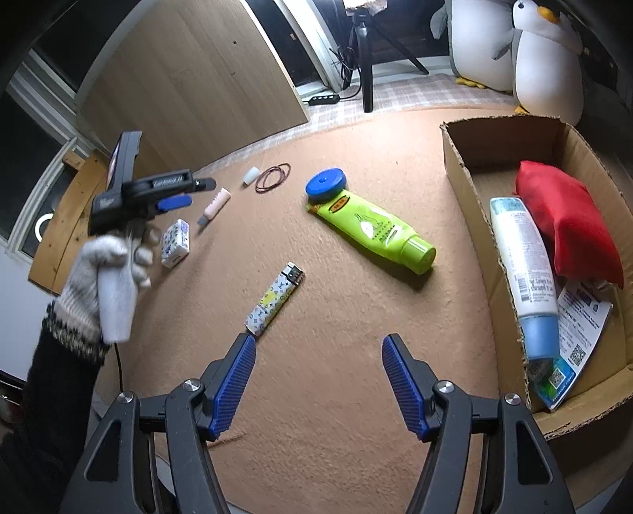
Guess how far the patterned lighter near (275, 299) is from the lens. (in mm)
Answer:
Approximately 242mm.
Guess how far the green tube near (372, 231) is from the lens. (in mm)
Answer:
Approximately 221mm.
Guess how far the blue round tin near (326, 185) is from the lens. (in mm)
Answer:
Approximately 265mm.
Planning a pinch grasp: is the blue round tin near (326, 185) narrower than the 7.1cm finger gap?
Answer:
yes
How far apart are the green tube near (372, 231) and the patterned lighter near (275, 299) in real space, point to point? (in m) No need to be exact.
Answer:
Somewhere around 0.12m.
